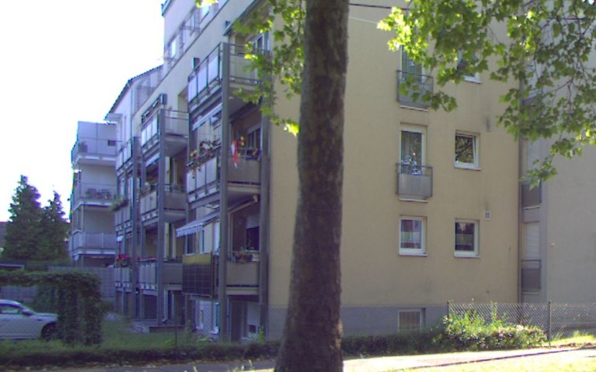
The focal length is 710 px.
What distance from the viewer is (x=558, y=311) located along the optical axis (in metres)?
21.7

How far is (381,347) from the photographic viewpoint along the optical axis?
49.3 feet

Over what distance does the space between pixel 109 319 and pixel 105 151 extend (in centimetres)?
1812

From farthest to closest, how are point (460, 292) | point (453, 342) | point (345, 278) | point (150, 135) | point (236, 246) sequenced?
point (150, 135) > point (236, 246) > point (460, 292) > point (345, 278) > point (453, 342)

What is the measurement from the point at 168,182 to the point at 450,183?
11.4 metres

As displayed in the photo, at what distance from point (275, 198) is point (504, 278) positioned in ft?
27.2

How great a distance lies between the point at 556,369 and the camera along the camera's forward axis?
9677 mm

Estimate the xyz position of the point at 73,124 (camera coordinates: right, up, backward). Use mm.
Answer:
(-14039, 3648, -48899)

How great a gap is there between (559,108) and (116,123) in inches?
1621

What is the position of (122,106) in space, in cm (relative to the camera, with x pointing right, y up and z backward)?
(-1038, 446, -4586)

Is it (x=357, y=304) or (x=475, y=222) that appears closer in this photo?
(x=357, y=304)

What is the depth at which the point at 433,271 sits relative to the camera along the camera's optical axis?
71.1ft

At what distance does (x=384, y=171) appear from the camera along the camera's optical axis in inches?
840

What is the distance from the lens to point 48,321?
2518cm

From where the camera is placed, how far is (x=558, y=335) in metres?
18.7

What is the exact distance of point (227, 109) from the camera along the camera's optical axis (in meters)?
23.3

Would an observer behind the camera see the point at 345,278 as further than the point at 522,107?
Yes

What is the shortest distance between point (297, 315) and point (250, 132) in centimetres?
1549

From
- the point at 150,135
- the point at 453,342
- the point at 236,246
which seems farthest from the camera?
the point at 150,135

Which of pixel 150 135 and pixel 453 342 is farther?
pixel 150 135

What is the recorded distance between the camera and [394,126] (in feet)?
71.0

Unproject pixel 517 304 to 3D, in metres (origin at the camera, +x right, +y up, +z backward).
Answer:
(7.31, -3.76, -22.68)

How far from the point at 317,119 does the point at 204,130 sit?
19465 mm
